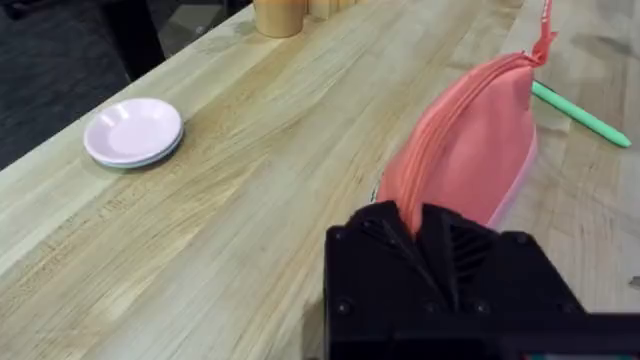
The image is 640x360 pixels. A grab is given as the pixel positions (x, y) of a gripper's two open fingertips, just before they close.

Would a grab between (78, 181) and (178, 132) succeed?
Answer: No

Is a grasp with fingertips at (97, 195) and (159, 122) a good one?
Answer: No

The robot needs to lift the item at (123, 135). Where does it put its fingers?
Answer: [[86, 160], [187, 122]]

